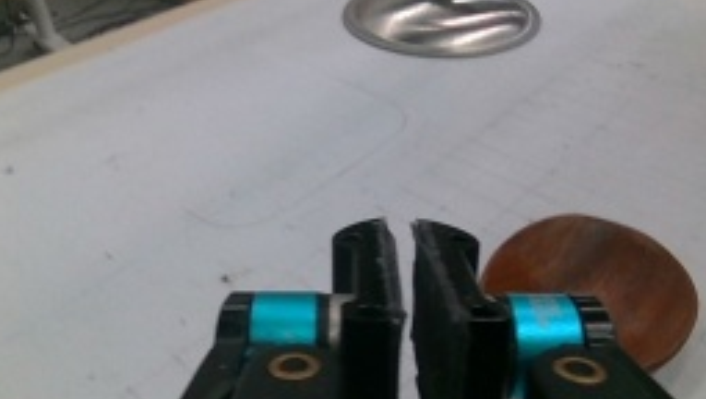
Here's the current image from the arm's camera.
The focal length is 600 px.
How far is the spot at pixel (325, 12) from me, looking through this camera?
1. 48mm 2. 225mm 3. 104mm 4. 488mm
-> 4.
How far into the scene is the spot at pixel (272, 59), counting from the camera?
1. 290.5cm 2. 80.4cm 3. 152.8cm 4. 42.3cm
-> 4.
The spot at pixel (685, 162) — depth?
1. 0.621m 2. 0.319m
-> 2.
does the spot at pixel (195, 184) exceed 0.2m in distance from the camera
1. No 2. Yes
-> 2.
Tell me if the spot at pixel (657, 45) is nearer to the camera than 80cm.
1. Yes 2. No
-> 1.
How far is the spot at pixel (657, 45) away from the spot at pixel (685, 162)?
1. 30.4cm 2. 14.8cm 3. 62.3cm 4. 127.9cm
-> 2.
